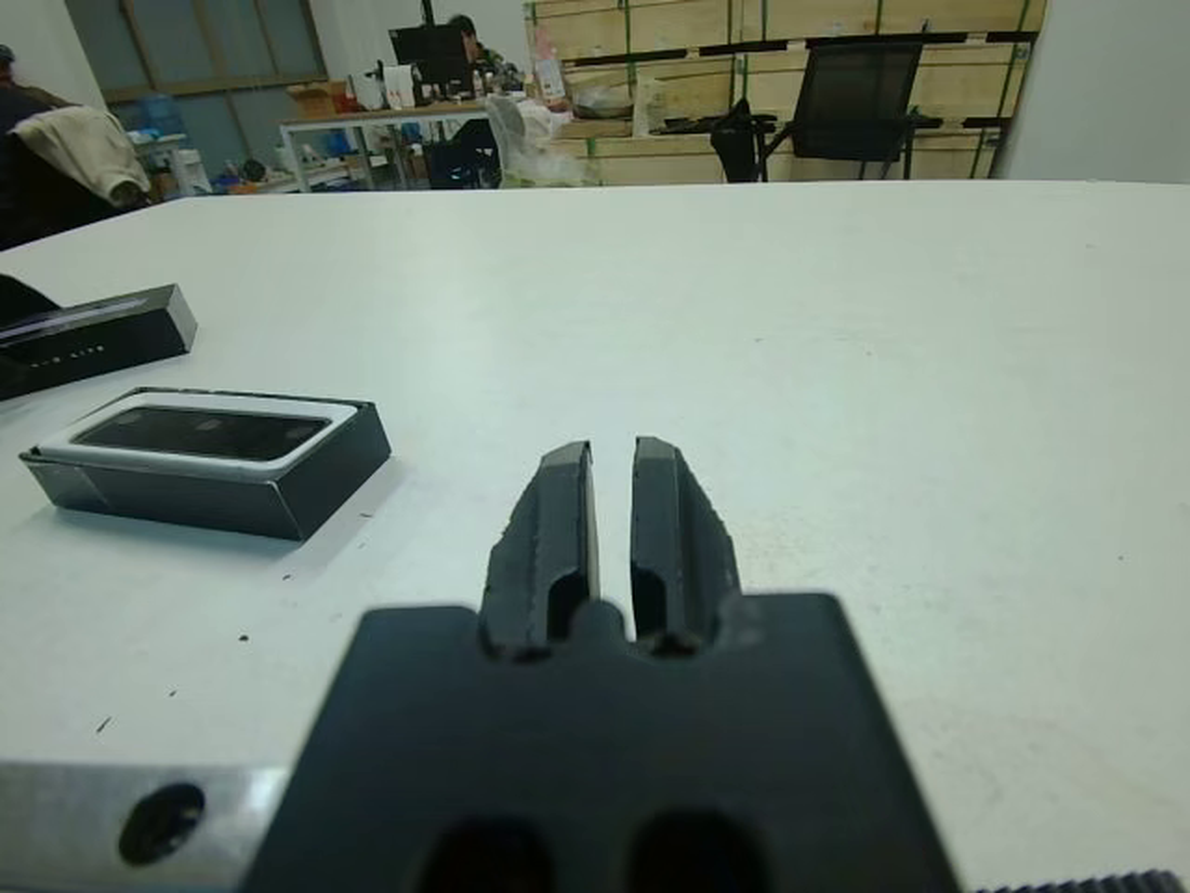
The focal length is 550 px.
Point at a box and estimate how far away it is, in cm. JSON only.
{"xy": [207, 464], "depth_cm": 15.9}
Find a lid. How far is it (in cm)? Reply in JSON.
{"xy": [93, 333], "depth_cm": 26.9}
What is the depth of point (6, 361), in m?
0.256
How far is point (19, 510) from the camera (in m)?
0.185
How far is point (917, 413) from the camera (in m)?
0.201
